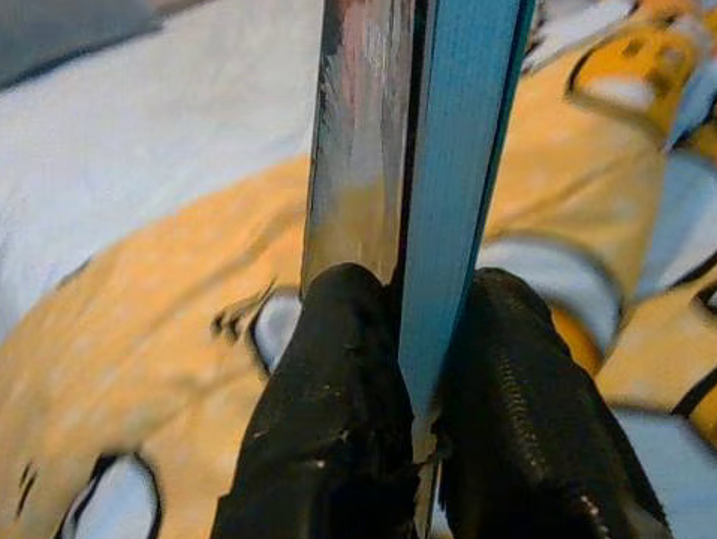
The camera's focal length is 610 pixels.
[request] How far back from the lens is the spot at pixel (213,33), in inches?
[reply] Approx. 38.1 inches.
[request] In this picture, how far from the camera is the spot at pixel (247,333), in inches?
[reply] Approx. 12.5 inches.
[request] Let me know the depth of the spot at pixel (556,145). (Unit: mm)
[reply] Approx. 310 millimeters.
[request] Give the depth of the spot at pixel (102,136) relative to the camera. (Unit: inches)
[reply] Approx. 28.9 inches.
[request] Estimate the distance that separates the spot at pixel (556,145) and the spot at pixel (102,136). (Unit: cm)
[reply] Approx. 59.9 centimeters.
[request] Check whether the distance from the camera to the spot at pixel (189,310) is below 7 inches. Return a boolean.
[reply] False
